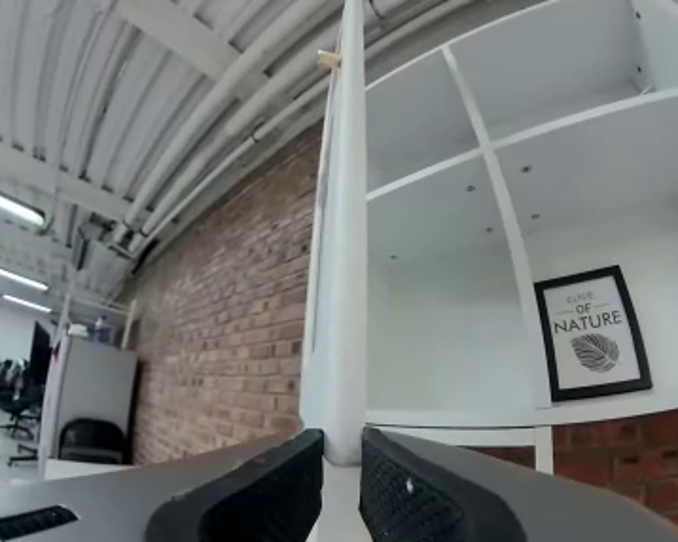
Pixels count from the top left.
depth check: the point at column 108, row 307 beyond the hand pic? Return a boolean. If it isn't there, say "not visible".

not visible

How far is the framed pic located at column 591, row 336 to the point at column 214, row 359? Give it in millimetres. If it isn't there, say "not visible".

Estimated: 1275mm.

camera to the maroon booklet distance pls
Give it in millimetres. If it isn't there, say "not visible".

not visible

